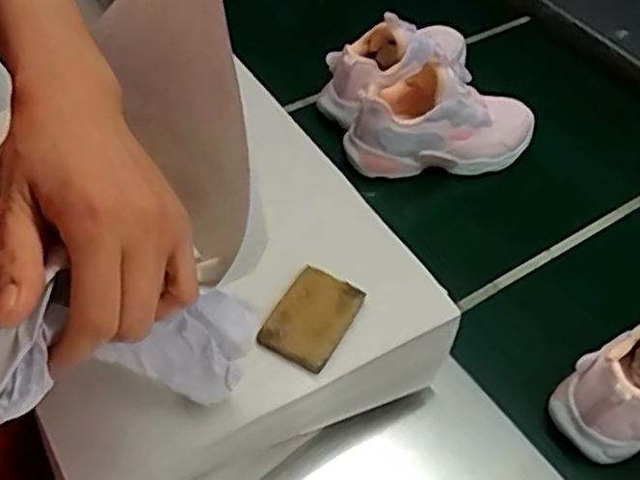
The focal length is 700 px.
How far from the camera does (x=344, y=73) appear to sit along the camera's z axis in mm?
772

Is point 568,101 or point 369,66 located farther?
point 568,101

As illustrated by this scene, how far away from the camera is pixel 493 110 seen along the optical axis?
77.0 centimetres

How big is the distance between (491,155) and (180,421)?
1.583ft

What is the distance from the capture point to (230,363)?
1.394 ft

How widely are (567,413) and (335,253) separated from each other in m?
0.23

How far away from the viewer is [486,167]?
0.78 metres

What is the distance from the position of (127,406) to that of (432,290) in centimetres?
23.7

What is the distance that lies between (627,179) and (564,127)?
0.409ft

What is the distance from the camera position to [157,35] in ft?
1.20

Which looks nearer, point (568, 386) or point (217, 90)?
point (217, 90)

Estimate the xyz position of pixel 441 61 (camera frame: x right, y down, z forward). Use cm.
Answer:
(12.3, -18.1, 71.4)

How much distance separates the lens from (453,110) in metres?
0.72

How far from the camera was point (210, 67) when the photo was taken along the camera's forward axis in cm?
34.5

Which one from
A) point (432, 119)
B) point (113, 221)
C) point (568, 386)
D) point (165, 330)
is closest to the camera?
point (113, 221)

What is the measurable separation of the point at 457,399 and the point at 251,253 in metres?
0.32

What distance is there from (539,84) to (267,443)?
2.640 ft

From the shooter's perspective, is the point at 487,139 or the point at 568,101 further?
the point at 568,101

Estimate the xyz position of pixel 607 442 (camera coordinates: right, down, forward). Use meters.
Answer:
(0.221, 0.156, 0.547)

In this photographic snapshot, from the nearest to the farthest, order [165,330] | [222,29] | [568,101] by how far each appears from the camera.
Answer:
[222,29], [165,330], [568,101]

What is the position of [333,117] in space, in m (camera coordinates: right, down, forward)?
(0.015, -0.141, 0.805)

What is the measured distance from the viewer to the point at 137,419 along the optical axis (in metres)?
0.44

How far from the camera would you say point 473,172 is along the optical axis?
781mm
